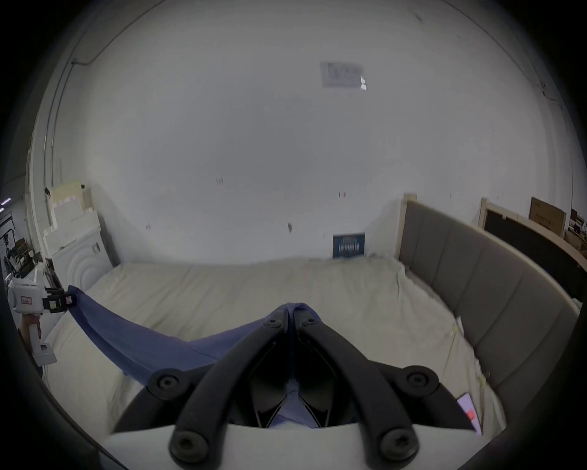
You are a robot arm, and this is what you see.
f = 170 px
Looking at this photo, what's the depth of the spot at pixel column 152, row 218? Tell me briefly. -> About 89.4 centimetres.
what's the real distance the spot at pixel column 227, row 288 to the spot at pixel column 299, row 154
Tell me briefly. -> About 68.4 centimetres, straight-line.
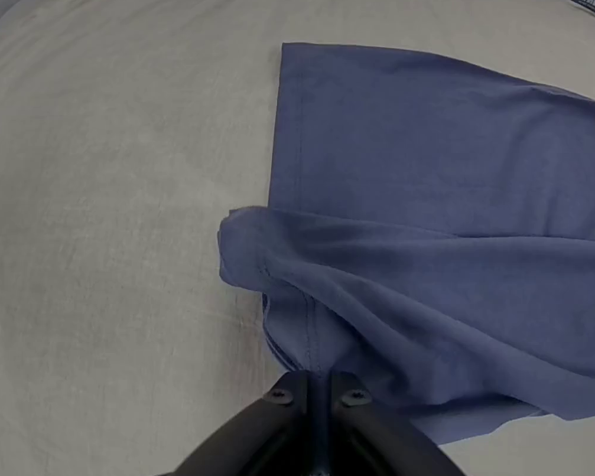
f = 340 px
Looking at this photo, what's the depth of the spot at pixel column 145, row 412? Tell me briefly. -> About 14.3 centimetres.
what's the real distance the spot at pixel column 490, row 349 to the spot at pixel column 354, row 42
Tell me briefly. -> About 30.9 centimetres, straight-line.
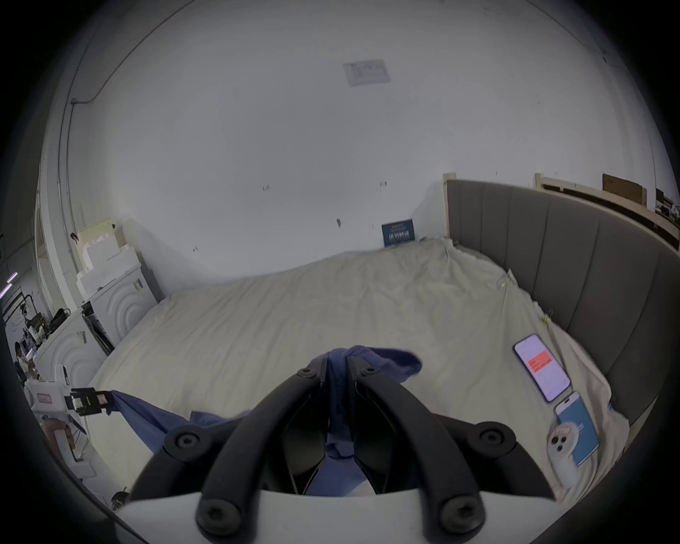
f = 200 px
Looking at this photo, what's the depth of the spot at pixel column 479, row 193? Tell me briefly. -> About 58.0 centimetres.
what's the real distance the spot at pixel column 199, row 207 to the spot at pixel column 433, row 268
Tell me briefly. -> About 131.1 centimetres, straight-line.
